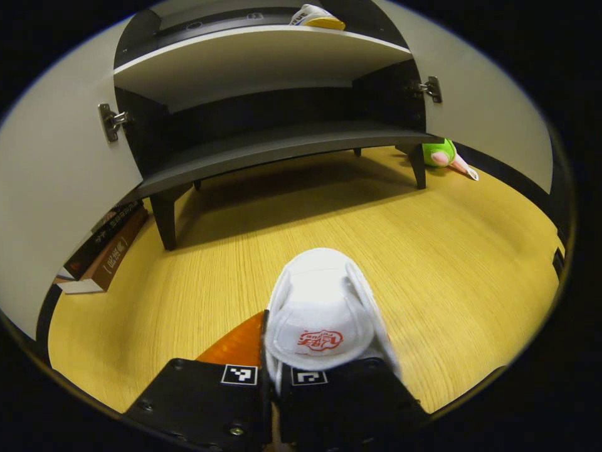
[INFO] the white shoe at (322, 308) camera depth: 0.126 metres.
[INFO] pixel (390, 144) depth from viewpoint: 0.232 metres.
[INFO] the shoe cabinet at (271, 147) depth estimate: 0.205 metres.
[INFO] the green plush toy at (442, 154) camera distance: 0.331 metres.
